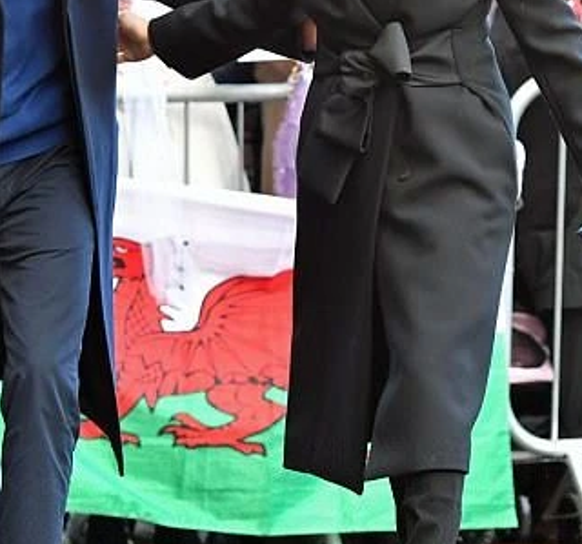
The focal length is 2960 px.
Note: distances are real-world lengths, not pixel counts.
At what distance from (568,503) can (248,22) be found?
2.86 meters

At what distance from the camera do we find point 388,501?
27.6 feet

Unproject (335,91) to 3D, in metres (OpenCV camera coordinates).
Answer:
(0.09, -0.37, 6.15)

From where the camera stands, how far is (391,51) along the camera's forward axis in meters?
6.06

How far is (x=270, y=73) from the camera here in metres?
8.65

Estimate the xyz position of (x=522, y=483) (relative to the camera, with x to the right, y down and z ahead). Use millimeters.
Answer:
(708, 644, 9090)

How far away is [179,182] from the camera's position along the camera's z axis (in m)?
8.40

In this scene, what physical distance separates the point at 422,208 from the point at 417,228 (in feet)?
0.14

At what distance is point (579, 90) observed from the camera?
614 cm

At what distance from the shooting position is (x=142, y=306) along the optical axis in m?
8.27

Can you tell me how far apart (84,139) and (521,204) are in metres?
2.82

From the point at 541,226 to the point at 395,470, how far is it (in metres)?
2.88

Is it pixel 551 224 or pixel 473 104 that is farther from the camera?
pixel 551 224

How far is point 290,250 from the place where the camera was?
8270mm

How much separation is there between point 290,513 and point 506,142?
92.4 inches

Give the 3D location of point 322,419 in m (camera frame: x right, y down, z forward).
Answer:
(0.07, 0.31, 6.22)

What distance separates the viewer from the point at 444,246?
609cm

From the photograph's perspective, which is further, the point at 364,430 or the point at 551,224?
the point at 551,224

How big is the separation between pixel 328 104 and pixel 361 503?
2.42 m

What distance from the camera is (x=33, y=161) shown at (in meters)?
6.17

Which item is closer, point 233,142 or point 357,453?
point 357,453
